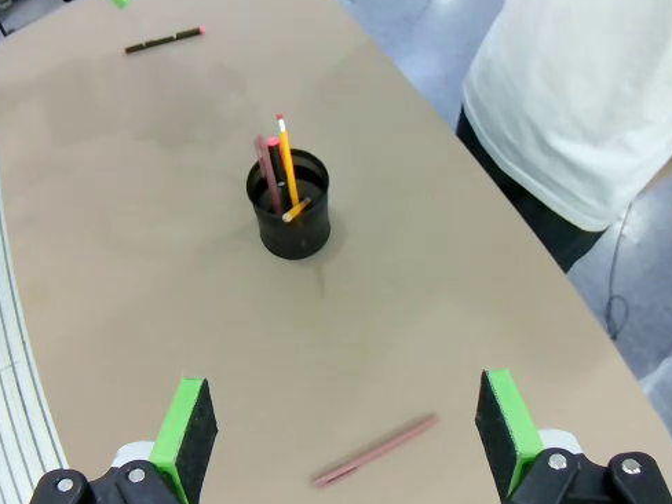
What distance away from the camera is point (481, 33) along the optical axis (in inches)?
82.48

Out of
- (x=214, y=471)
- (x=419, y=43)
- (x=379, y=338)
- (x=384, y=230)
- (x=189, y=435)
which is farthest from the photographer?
(x=419, y=43)

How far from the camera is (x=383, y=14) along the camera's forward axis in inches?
84.54

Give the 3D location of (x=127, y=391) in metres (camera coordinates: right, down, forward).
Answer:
(-0.225, 0.151, 0.495)

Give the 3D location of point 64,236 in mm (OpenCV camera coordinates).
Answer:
(-348, -19, 577)

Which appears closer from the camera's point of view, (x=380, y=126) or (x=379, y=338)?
(x=379, y=338)

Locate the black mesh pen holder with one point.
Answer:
(295, 240)

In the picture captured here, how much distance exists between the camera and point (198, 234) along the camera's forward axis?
0.577m

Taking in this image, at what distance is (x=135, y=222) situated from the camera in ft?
1.919

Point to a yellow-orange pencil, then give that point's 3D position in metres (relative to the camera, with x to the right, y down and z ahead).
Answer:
(289,165), at (-0.045, -0.085, 0.487)

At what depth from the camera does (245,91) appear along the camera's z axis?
2.214 feet

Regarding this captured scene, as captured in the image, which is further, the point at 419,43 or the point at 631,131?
the point at 419,43

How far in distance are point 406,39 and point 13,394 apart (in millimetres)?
2022

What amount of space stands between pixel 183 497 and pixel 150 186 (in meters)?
0.550

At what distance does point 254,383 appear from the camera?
19.75 inches

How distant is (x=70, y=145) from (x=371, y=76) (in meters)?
0.445

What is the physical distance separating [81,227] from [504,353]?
0.528m

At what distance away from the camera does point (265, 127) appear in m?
0.645

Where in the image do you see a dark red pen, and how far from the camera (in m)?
[375,452], 0.465 m

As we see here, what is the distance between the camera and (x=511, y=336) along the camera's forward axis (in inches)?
20.48
